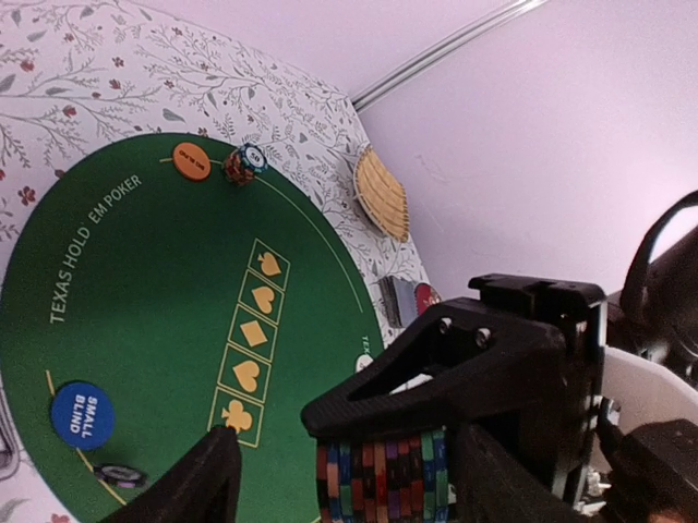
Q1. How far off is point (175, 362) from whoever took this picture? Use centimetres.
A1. That's 28 cm.

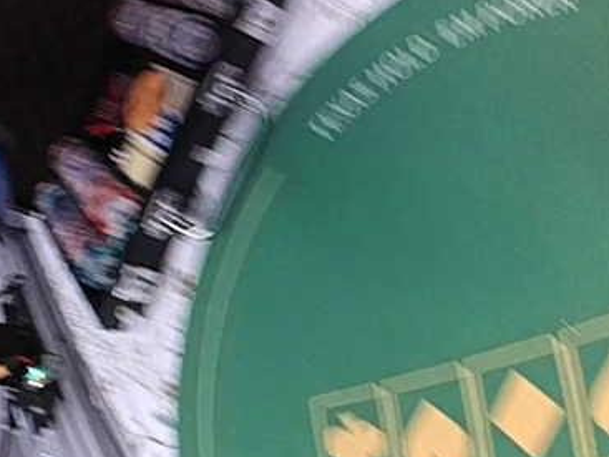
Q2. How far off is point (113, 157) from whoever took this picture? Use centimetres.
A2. That's 46 cm.

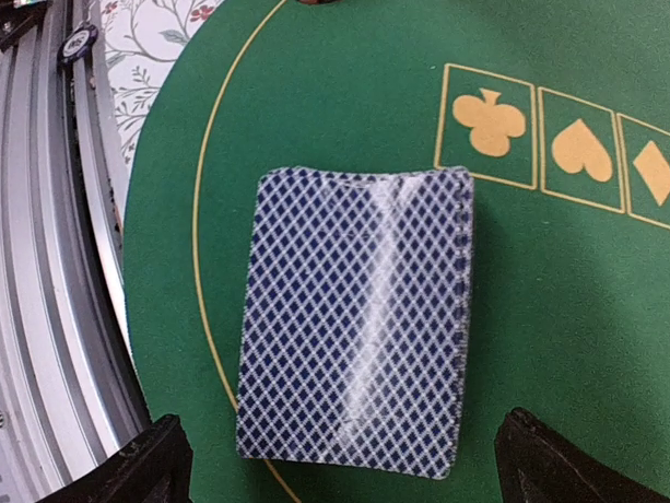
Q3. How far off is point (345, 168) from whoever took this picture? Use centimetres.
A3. That's 14 cm.

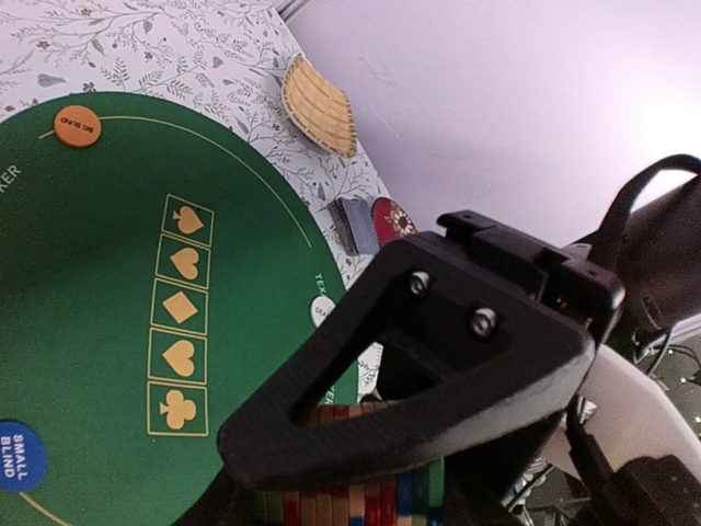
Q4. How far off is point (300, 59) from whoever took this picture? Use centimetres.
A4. That's 59 cm.

